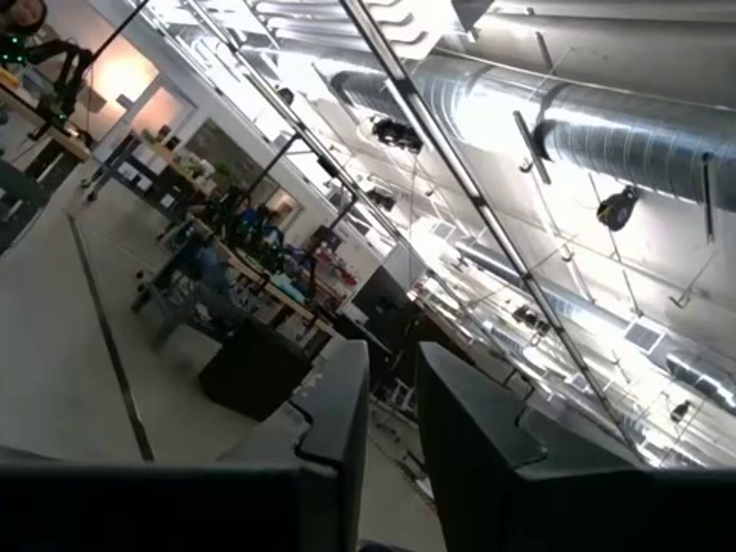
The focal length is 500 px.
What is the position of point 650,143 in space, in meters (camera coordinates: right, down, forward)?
(1.093, -0.513, 1.941)

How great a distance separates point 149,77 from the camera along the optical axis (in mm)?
3857

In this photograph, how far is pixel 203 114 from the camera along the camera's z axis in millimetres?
3985

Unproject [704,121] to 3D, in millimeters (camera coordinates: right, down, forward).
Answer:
(1199, -550, 1791)

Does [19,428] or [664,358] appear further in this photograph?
[664,358]

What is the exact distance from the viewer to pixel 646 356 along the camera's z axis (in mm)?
3178

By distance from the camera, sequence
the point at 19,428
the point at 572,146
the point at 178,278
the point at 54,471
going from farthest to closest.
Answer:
the point at 178,278 → the point at 572,146 → the point at 19,428 → the point at 54,471

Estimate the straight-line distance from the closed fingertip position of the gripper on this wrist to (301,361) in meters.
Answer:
3.312

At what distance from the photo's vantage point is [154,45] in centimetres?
384.2

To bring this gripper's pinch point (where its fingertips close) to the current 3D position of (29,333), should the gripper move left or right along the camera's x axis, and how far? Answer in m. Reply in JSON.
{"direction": "left", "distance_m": 1.628}

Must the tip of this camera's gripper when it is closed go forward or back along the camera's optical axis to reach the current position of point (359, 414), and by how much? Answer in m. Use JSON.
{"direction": "back", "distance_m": 0.037}

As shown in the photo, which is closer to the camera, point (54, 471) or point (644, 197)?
point (54, 471)

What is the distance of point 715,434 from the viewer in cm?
320.0

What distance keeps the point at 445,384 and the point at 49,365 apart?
2608 mm

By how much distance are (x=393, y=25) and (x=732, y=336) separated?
246.6 centimetres

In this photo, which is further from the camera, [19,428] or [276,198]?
[276,198]

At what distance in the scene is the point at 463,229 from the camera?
4.226m

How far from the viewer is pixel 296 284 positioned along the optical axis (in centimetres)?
366.7

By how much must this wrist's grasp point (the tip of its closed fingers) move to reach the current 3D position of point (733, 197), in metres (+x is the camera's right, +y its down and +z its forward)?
(1.263, -0.295, 1.637)

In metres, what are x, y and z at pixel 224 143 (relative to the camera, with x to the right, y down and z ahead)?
(-1.177, -1.086, 4.037)

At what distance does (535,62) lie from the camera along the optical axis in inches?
104.18

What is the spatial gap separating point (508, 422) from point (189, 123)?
434.1 cm

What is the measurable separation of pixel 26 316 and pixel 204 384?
3.687ft

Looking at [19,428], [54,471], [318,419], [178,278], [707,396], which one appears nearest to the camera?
[54,471]

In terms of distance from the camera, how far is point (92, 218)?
4036 mm

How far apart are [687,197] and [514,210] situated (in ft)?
5.962

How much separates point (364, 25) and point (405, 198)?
1.898m
